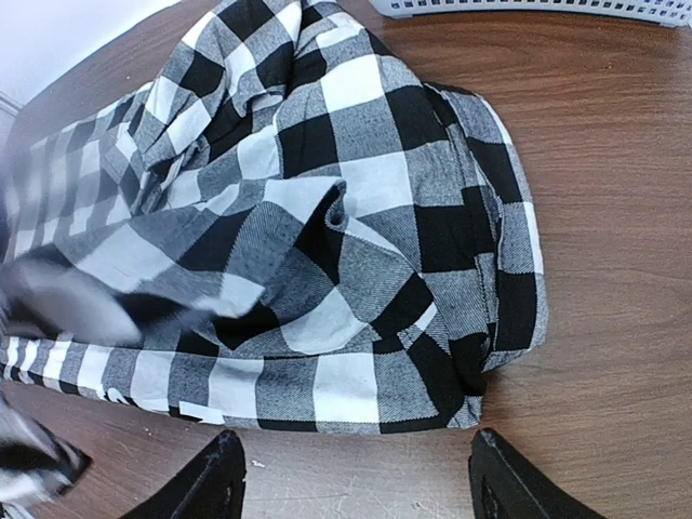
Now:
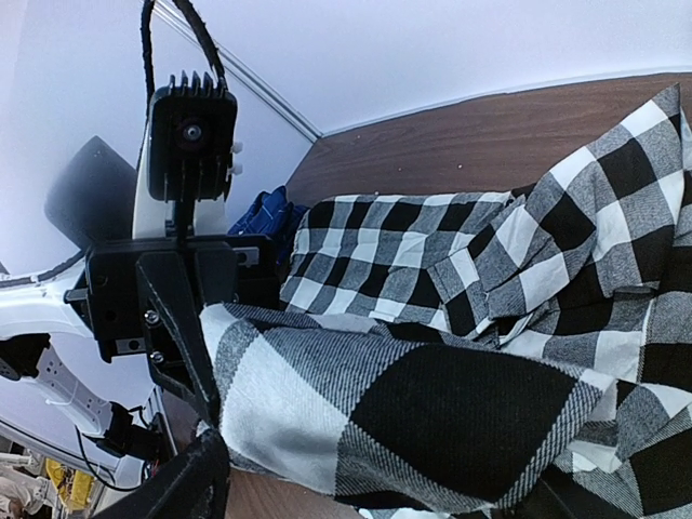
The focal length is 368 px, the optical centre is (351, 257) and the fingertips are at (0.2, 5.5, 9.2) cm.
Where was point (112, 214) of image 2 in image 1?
out of view
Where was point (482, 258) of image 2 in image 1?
[138, 132]
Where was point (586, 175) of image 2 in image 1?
[208, 29]
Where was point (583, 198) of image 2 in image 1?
[208, 48]
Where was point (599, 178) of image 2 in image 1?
[220, 28]
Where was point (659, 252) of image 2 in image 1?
[278, 62]
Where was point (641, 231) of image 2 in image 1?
[264, 56]
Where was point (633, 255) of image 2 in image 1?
[255, 74]
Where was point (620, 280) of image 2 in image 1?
[246, 95]
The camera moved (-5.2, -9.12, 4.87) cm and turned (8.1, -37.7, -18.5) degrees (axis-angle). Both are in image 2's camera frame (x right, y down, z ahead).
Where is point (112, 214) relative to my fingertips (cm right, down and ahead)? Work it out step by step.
In image 1: out of view, so can't triangulate
Depth by eye: about 19.4 cm
Right of the camera: about -14.8 cm
Down from the camera: about -2.6 cm
Offset = (right, down, depth) - fingertips = (-14.8, -2.6, 19.4) - (0.2, 5.5, 9.2) = (-15.0, -8.1, 10.2) cm
Between the fingers? no
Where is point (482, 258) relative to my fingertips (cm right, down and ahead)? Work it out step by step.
In image 1: (138, 132)
Lens distortion: too large to triangulate
Depth by eye: about 29.1 cm
Right of the camera: about 10.9 cm
Down from the camera: about 0.1 cm
Offset = (right, down, depth) - fingertips = (10.9, 0.1, 29.1) - (0.2, 5.5, 9.2) = (10.7, -5.4, 19.9) cm
Between the fingers? no
